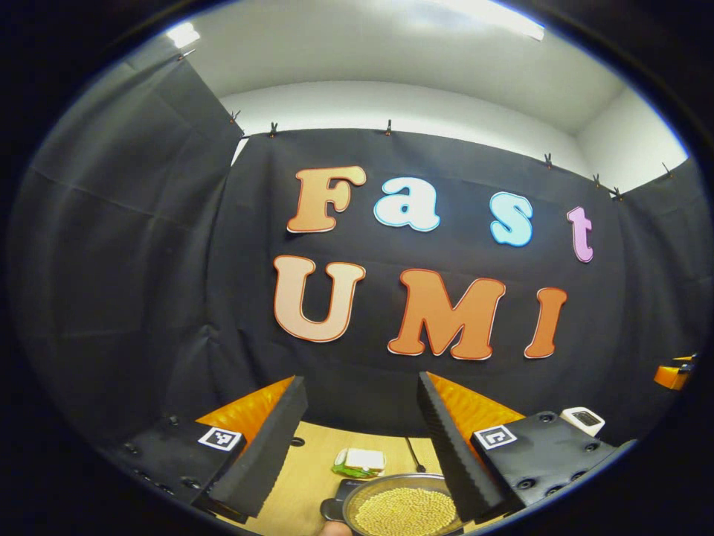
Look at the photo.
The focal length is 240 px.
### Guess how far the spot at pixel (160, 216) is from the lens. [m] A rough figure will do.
0.58 meters

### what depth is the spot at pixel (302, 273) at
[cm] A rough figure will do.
85 centimeters

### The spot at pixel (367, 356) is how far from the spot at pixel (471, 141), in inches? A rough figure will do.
46 inches

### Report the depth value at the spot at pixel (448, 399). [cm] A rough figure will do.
10 centimeters

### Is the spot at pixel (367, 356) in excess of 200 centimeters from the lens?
nope

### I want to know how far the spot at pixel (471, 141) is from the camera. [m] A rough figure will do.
0.91 meters

